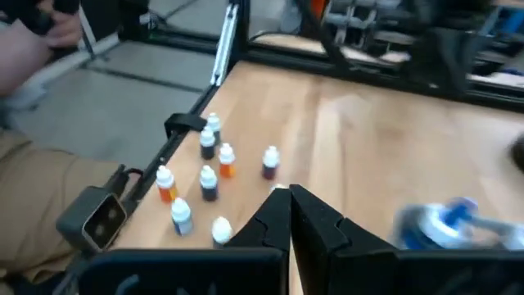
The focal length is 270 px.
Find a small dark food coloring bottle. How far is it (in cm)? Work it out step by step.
Location: (208, 139)
Endpoints: (207, 126), (207, 159)
Span in pixels = 159 - 126 = 33 px
Real span ≈ 4.4 cm
Distance = focal length * real span / span in pixels = 270 * 4.4 / 33 = 36.0 cm
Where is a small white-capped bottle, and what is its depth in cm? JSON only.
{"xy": [181, 210], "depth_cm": 25.1}
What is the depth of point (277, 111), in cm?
44.2
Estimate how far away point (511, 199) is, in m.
0.341
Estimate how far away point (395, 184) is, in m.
0.345
